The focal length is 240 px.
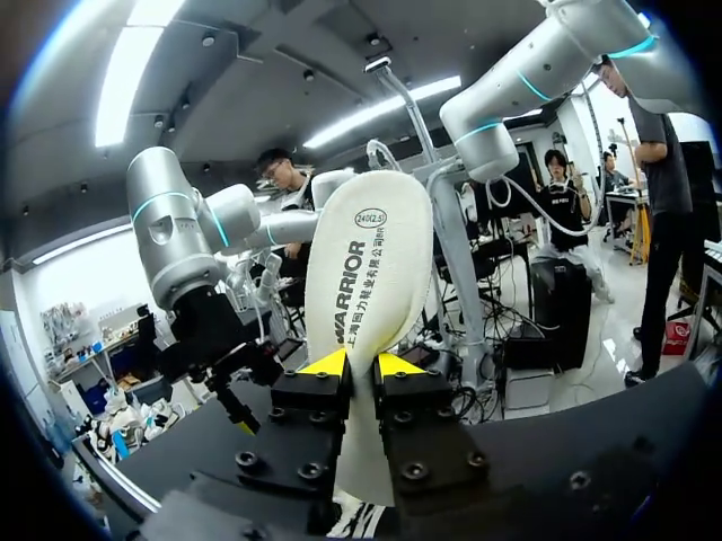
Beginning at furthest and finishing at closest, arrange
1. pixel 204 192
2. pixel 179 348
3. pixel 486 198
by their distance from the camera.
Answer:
pixel 204 192 > pixel 486 198 > pixel 179 348

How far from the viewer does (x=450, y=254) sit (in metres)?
0.912

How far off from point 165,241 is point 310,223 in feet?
1.358

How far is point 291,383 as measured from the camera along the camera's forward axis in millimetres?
81

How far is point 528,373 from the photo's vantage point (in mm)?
781

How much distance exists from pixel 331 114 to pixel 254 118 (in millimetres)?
1475

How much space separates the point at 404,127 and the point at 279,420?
5.616 metres

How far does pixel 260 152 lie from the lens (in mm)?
4245

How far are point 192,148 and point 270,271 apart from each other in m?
3.054

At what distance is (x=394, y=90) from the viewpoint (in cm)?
73.1

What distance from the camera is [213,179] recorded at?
3.986m

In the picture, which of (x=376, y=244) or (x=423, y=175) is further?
(x=423, y=175)

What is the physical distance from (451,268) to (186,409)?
231.8 centimetres

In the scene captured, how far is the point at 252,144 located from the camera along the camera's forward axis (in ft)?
12.465

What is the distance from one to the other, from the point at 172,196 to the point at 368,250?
0.913 feet

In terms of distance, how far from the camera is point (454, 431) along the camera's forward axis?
0.060m

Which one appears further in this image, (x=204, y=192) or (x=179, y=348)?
(x=204, y=192)

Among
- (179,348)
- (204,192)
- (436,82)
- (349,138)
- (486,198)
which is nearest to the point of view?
(179,348)

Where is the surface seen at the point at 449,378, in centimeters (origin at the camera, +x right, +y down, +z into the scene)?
(46.9, 61.7, 113.4)

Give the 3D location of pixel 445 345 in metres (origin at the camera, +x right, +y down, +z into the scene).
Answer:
(0.440, 0.435, 1.182)

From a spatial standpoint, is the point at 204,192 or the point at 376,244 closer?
the point at 376,244

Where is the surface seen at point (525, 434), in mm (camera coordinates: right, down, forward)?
(237, 249, 220)

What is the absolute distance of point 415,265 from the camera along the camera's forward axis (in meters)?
0.124
